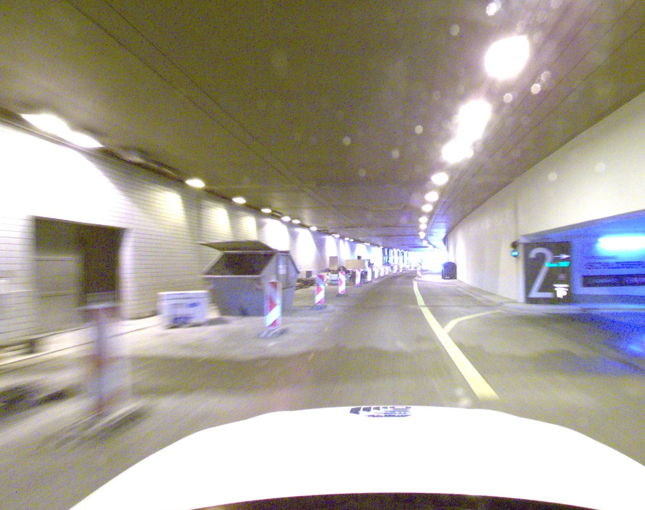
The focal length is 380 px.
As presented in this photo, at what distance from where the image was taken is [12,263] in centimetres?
825

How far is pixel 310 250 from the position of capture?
101ft

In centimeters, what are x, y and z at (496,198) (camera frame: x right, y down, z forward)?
(756, -242, 1552)

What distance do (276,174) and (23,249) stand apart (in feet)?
22.1

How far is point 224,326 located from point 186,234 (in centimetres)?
559

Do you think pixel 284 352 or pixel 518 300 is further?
pixel 518 300

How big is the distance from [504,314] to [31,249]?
1151 cm

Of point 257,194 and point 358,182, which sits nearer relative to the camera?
point 358,182

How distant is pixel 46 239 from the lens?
30.4 feet

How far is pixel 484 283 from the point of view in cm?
1817

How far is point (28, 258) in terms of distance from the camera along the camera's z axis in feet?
28.3

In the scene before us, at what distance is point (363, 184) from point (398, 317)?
5.25m

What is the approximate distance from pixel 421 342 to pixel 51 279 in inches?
325

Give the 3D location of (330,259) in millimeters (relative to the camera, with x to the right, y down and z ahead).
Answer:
(978, 418, 36099)

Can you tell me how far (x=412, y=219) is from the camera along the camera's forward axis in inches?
979

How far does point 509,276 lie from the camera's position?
13.7 metres

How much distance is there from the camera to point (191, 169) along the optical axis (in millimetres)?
12650

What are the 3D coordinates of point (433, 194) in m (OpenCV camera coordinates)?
(4.57, -2.44, 14.94)

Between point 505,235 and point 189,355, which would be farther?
point 505,235

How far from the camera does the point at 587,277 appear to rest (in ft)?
38.4

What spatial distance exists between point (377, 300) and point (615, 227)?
9.02 meters

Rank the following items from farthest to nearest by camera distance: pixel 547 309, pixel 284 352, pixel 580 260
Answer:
pixel 580 260, pixel 547 309, pixel 284 352

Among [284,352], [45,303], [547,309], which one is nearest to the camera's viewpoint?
[284,352]
